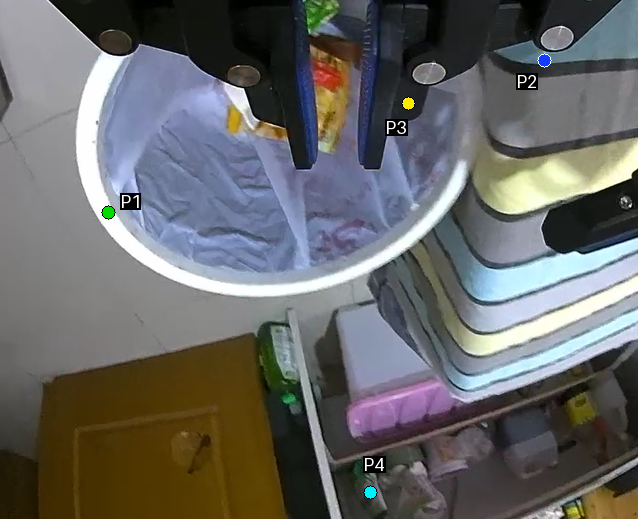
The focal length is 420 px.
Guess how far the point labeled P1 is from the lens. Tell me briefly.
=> Depth: 23 cm.
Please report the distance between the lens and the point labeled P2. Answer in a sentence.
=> Its depth is about 16 cm.
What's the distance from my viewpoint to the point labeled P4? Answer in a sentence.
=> That's 105 cm.
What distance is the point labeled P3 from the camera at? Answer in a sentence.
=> I'd estimate 9 cm.
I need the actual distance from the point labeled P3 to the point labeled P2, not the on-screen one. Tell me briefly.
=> Best guess: 12 cm.
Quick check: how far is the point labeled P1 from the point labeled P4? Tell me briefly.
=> About 111 cm, straight-line.
